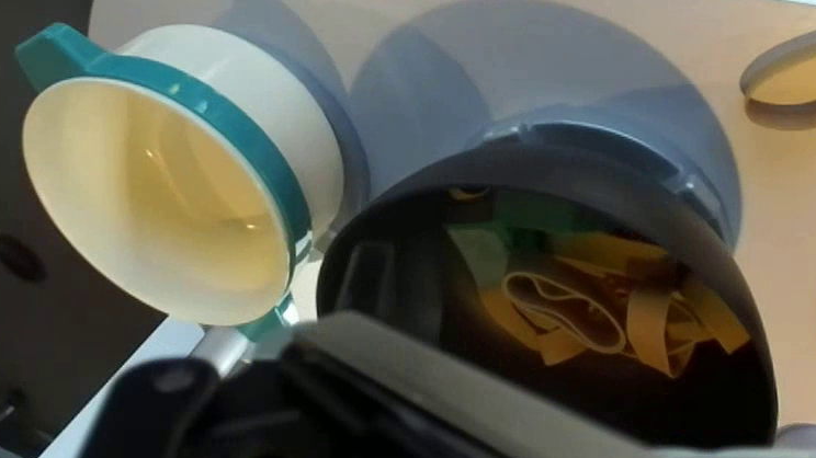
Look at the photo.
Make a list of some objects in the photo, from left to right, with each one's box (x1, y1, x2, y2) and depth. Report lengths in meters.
- white teal cup: [15, 24, 344, 340]; 0.387 m
- black pot: [317, 142, 778, 448]; 0.298 m

